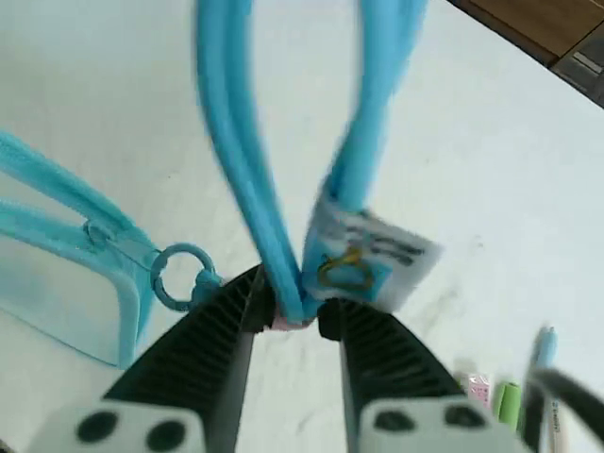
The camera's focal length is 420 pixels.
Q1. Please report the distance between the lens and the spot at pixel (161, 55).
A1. 365 mm

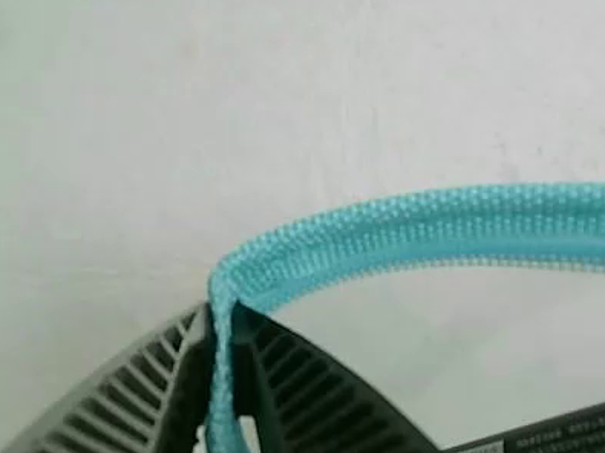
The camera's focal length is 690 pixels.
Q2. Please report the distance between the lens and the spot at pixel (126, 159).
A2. 360 mm

